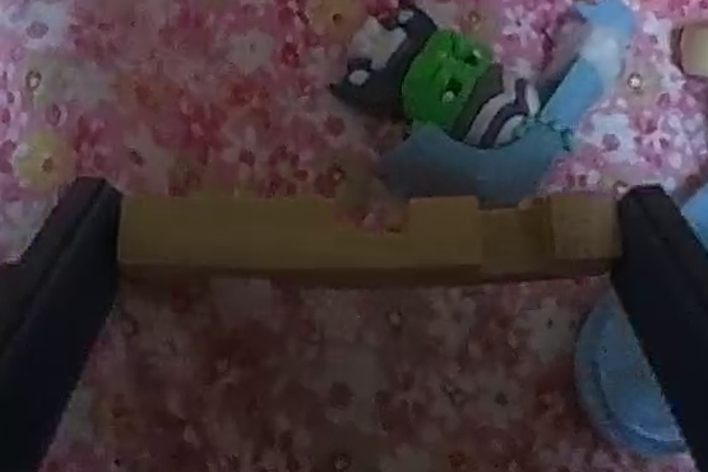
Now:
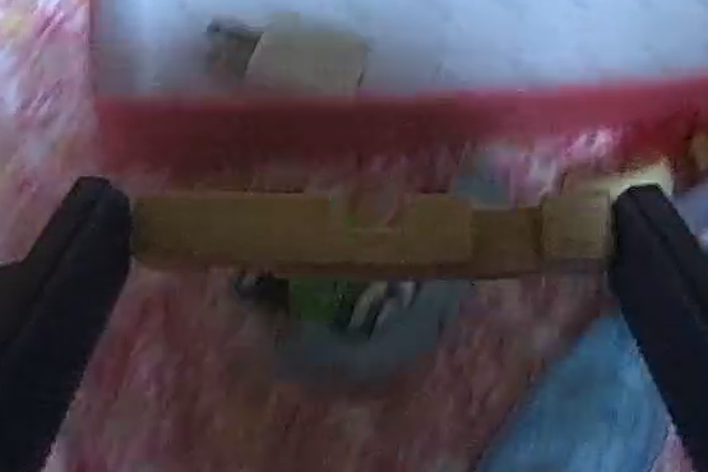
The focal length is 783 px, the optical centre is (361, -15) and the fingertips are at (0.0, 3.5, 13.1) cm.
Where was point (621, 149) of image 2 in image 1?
out of view
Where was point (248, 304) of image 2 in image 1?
[349, 109]
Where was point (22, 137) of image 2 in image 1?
out of view
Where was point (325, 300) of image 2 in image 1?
[445, 102]
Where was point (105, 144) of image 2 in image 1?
out of view
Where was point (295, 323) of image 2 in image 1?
[406, 129]
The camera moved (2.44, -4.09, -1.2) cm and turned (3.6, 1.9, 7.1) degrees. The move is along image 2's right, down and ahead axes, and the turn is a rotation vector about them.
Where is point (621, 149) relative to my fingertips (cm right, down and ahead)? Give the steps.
Same point in image 1: out of view, so can't triangulate
Estimated depth ~ 22.8 cm
Right of the camera ~ 8.0 cm
Down from the camera ~ 5.1 cm
From the fingertips = (right, down, depth) - fingertips = (8.0, 5.1, 22.8) - (0.0, 3.5, 13.1) = (8.0, 1.6, 9.7) cm
Between the fingers? no
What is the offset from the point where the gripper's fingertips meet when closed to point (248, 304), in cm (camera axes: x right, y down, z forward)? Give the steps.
Same point in image 1: (349, 109)
Lens distortion: too large to triangulate
Estimated depth ~ 18.4 cm
Right of the camera ~ -2.9 cm
Down from the camera ~ 8.0 cm
From the fingertips = (right, down, depth) - fingertips = (-2.9, 8.0, 18.4) - (0.0, 3.5, 13.1) = (-2.9, 4.5, 5.3) cm
Between the fingers? no
